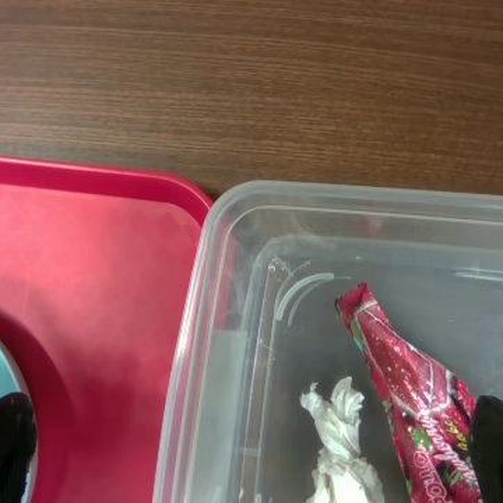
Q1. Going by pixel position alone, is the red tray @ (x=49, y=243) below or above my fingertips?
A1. Above.

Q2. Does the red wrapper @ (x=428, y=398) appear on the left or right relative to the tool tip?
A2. Right.

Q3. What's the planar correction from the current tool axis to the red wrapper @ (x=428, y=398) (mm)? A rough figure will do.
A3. 83 mm to the right, 81 mm down.

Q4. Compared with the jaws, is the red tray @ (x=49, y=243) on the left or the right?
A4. Left.

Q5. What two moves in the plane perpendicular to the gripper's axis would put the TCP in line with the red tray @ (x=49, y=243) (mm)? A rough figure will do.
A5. 123 mm to the left, 38 mm down.

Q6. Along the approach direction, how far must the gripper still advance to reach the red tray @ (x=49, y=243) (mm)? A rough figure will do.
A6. 176 mm.

